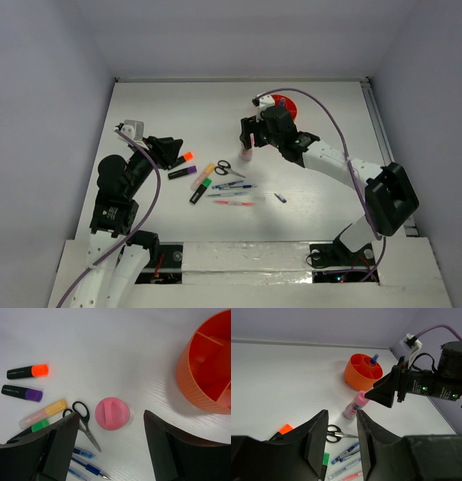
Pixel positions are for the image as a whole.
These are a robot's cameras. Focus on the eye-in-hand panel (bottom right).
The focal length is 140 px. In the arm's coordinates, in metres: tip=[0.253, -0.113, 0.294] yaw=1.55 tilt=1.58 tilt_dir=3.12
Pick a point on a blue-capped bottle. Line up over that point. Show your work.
Blue-capped bottle: pixel (372, 361)
Going straight down, the gripper lands at: (304, 470)
Error right in the image ≈ 0.173 m
Error up in the image ≈ 0.366 m
Image right, in the arm's axes = (cos(yaw), sin(yaw)) = (cos(1.55), sin(1.55)) = (0.021, 1.000)
Image up, in the arm's axes = (-sin(yaw), cos(yaw)) = (-1.000, 0.021)
Move = error right * image right + error up * image up = 0.173 * (0.021, 1.000) + 0.366 * (-1.000, 0.021) = (-0.362, 0.181) m
New position = tip + move = (0.253, -0.113) + (-0.362, 0.181) = (-0.109, 0.068) m
Length of the move = sqrt((-0.362)^2 + 0.181^2) = 0.405 m
Already lined up (within 0.02 m)? 0.405 >= 0.02, so no
